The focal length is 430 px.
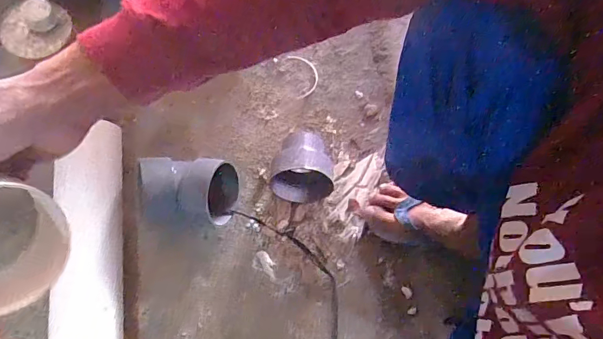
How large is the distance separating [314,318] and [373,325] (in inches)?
3.50

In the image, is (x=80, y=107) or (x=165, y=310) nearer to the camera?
(x=80, y=107)

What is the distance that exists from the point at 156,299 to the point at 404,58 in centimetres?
49.7

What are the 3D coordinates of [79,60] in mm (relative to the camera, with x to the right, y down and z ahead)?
(-152, -74, 297)

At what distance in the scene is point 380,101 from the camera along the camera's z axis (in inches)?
29.04

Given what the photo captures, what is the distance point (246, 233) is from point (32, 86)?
434mm

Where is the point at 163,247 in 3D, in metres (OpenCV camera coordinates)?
(-0.211, 0.119, 0.662)

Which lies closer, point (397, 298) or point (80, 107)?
point (80, 107)

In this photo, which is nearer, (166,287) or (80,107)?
(80,107)

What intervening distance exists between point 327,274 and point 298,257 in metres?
0.052

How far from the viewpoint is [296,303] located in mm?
661

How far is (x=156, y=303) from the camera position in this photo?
0.637m

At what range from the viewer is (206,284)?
657 millimetres

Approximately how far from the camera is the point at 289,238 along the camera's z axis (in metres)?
0.671

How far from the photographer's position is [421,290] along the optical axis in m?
0.664

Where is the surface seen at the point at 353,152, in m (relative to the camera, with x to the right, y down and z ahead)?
(0.087, -0.028, 0.727)

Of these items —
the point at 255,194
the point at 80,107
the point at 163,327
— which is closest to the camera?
the point at 80,107

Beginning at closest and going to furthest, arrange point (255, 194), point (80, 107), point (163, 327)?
point (80, 107)
point (163, 327)
point (255, 194)

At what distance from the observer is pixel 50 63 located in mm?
295

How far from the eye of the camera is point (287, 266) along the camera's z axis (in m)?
0.668

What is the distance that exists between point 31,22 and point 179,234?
15.16 inches

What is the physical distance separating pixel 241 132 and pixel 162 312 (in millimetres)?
305

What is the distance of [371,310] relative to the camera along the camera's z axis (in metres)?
0.662
